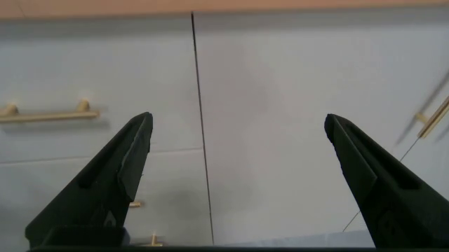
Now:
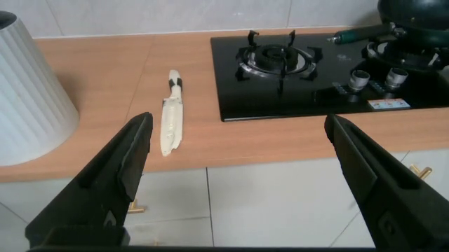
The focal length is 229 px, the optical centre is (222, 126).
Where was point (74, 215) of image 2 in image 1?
on the gripper
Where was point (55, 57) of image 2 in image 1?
out of view
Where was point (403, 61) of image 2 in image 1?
out of view
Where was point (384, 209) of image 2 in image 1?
on the gripper
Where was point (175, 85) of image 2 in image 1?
out of view
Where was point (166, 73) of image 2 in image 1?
out of view
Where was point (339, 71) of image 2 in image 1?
out of view
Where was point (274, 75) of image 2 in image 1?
out of view
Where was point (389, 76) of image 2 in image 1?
out of view
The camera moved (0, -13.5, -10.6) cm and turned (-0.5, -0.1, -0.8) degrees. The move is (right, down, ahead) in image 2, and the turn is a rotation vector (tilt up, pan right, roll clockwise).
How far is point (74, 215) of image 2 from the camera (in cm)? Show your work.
Match in image 1: it moves with the camera, so can't triangulate
Depth by eye ~ 6.6 cm
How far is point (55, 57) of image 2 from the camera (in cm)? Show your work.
Match in image 1: out of view, so can't triangulate
Depth by eye ~ 58.9 cm
